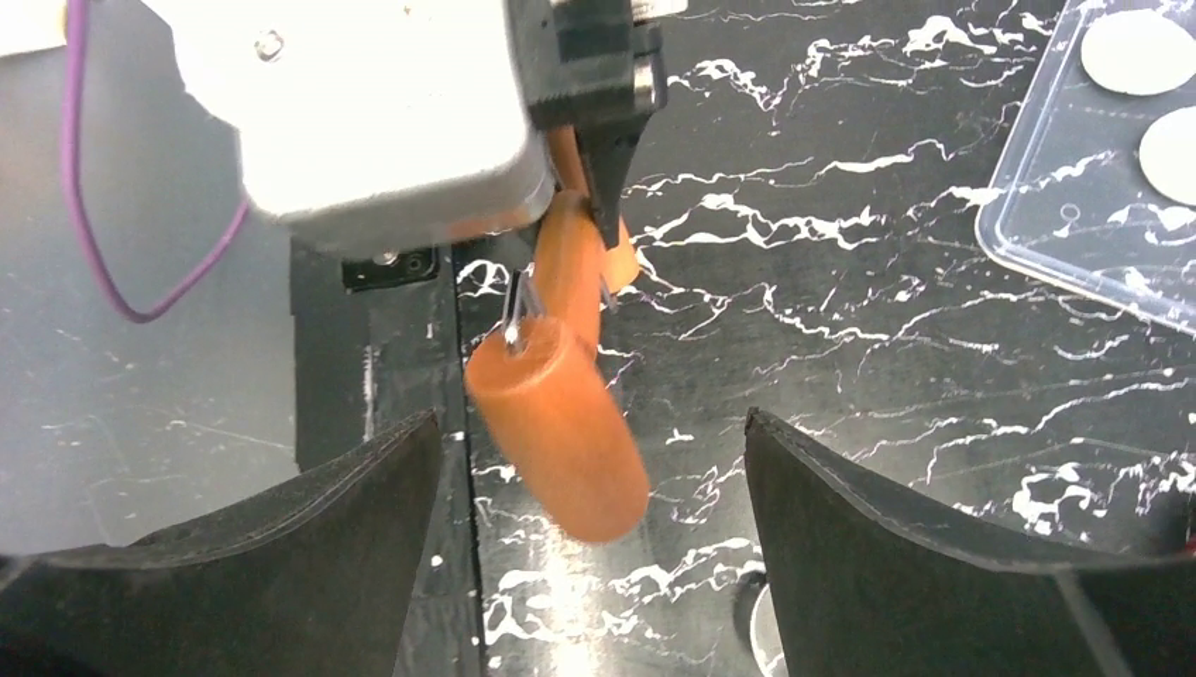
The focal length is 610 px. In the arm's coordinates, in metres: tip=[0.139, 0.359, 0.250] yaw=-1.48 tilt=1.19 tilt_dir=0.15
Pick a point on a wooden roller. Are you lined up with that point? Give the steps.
Wooden roller: at (550, 412)
Spot straight below the gripper: (566, 417)
Offset right in the image ~ 0.000 m
Offset up in the image ~ -0.003 m
Image right, in the arm's axes = (cos(yaw), sin(yaw)) = (cos(-1.48), sin(-1.48)) = (0.091, -0.996)
Image up, in the arm's axes = (-sin(yaw), cos(yaw)) = (0.996, 0.091)
Move = offset right * image right + offset up * image up = 0.000 * (0.091, -0.996) + (-0.003) * (0.996, 0.091) = (-0.003, 0.000) m
Target = tip + move = (0.139, 0.359) + (-0.003, 0.000) = (0.136, 0.359) m
Length of the move = sqrt((-0.003)**2 + 0.000**2) = 0.003 m
Lined up (within 0.02 m)? 0.003 < 0.02, so yes
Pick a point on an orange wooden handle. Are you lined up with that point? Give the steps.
Orange wooden handle: at (570, 253)
Spot straight below the gripper: (566, 417)
Offset right in the image ~ -0.005 m
Offset up in the image ~ 0.062 m
Image right, in the arm's axes = (cos(yaw), sin(yaw)) = (cos(-1.48), sin(-1.48)) = (0.091, -0.996)
Image up, in the arm's axes = (-sin(yaw), cos(yaw)) = (0.996, 0.091)
Move = offset right * image right + offset up * image up = -0.005 * (0.091, -0.996) + 0.062 * (0.996, 0.091) = (0.061, 0.011) m
Target = tip + move = (0.139, 0.359) + (0.061, 0.011) = (0.200, 0.370) m
Length of the move = sqrt(0.061**2 + 0.011**2) = 0.062 m
Lined up (within 0.02 m)? 0.062 >= 0.02, so no
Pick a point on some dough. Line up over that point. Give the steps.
Dough: at (1168, 140)
Spot straight below the gripper: (566, 417)
Offset right in the image ~ 0.332 m
Offset up in the image ~ 0.197 m
Image right, in the arm's axes = (cos(yaw), sin(yaw)) = (cos(-1.48), sin(-1.48)) = (0.091, -0.996)
Image up, in the arm's axes = (-sin(yaw), cos(yaw)) = (0.996, 0.091)
Move = offset right * image right + offset up * image up = 0.332 * (0.091, -0.996) + 0.197 * (0.996, 0.091) = (0.226, -0.313) m
Target = tip + move = (0.139, 0.359) + (0.226, -0.313) = (0.365, 0.046) m
Length of the move = sqrt(0.226**2 + (-0.313)**2) = 0.386 m
Lined up before moving (within 0.02 m)? 0.386 >= 0.02, so no
